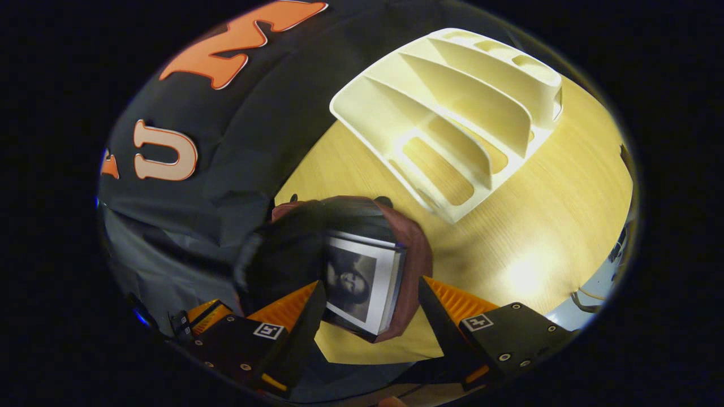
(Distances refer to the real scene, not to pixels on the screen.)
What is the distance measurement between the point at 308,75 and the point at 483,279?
2.078 feet

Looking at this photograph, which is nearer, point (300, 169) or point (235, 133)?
point (235, 133)

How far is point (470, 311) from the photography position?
0.077 m

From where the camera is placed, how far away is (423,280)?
0.134m

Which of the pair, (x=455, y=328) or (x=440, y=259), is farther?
(x=440, y=259)

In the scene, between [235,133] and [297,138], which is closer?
[235,133]

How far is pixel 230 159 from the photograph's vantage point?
0.450 m

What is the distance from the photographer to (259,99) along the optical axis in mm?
332

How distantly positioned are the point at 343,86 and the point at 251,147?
35.6cm

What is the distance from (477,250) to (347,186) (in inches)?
13.07

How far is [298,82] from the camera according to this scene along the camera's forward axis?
0.340 meters

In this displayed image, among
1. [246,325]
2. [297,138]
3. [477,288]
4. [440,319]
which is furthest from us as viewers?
[297,138]

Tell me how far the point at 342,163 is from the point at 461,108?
0.338 m

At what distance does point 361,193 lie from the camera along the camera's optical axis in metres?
0.412

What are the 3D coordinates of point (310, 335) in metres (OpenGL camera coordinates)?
(-0.035, -0.094, -0.086)

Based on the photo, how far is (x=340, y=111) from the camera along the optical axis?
0.235 metres

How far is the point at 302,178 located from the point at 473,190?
20.87 inches

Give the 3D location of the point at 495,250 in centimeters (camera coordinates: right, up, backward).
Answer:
(21.5, -7.9, -22.9)

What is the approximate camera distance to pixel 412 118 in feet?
0.949

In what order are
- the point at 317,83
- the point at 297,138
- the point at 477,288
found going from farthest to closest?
the point at 297,138
the point at 317,83
the point at 477,288

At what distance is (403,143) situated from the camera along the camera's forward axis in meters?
0.342

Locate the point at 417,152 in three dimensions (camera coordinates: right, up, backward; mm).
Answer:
(105, 122, -329)

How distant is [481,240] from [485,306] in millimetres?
212
